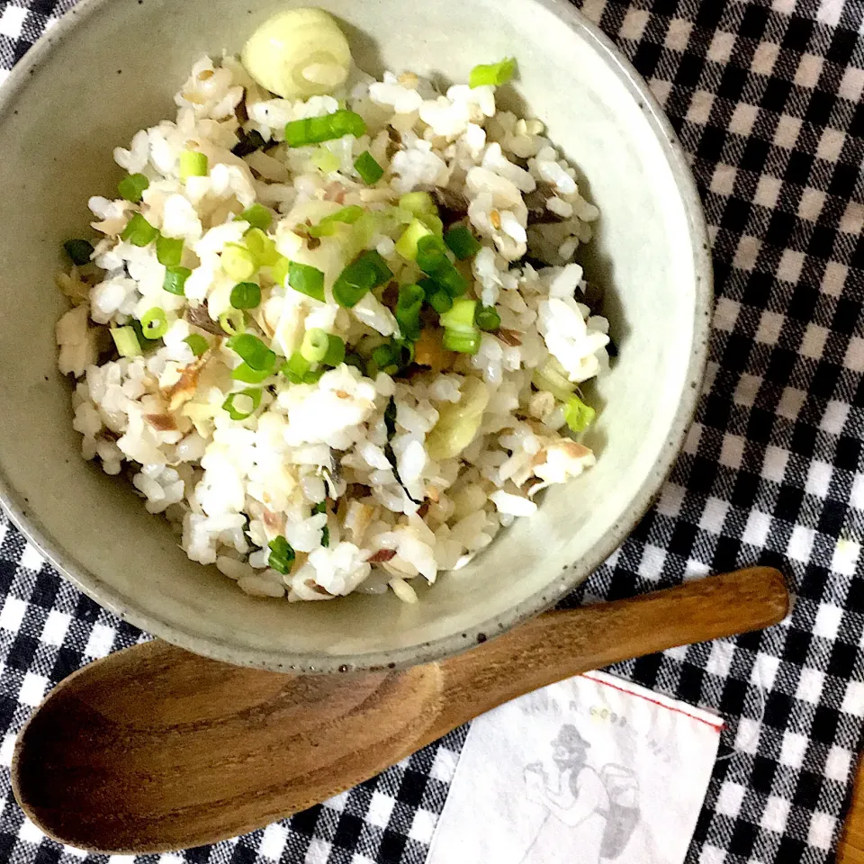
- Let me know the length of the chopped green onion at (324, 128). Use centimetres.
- approx. 1.5 cm
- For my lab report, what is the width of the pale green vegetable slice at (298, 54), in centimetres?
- approx. 2.0 cm
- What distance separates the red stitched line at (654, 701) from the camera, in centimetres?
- approx. 30.4 cm
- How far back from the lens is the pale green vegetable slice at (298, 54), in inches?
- approx. 9.8 in
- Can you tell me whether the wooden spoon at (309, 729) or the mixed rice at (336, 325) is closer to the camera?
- the mixed rice
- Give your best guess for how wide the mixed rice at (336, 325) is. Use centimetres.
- approx. 10.3 cm
